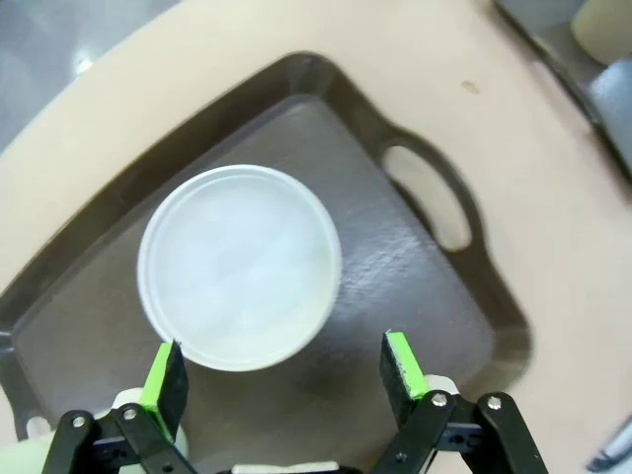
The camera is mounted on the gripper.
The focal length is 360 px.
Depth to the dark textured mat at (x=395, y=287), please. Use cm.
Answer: 23.6 centimetres
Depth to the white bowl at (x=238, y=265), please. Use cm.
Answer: 23.5 centimetres
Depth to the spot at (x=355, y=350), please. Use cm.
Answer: 23.4 centimetres
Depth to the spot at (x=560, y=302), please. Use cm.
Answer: 23.5 centimetres
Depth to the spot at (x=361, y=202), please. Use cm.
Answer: 24.5 centimetres
